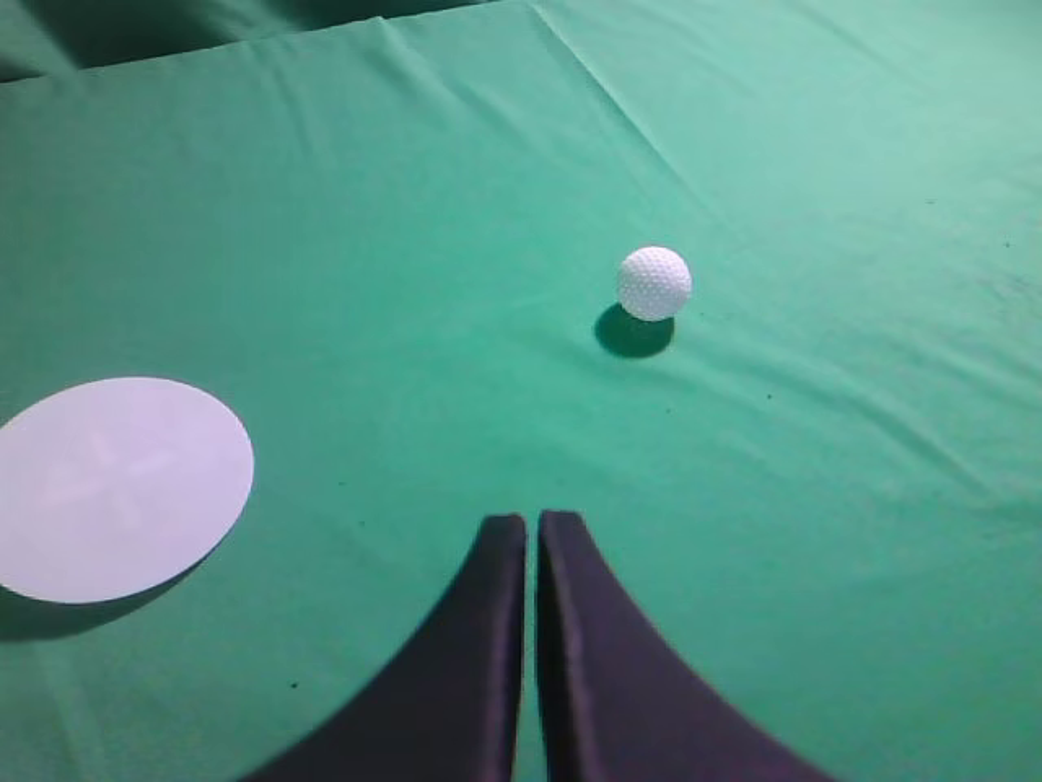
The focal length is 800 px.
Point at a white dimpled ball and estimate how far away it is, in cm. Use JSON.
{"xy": [653, 272], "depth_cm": 41.0}
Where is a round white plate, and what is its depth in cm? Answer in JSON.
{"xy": [127, 471], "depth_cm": 36.4}
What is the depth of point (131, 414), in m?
0.384
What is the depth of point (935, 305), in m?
0.450
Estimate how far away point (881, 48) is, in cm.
64.5
